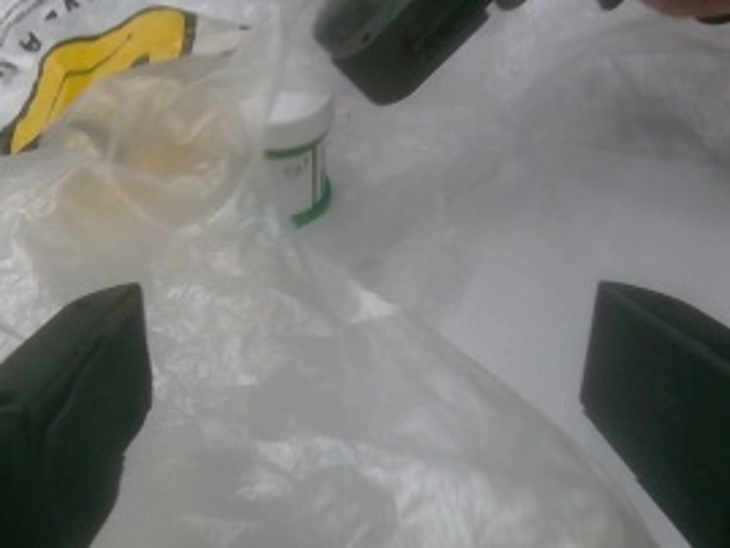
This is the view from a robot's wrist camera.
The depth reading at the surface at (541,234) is 0.243 meters.
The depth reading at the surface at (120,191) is 0.211 meters.
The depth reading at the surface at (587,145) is 0.276 meters.
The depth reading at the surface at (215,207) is 0.217 meters.
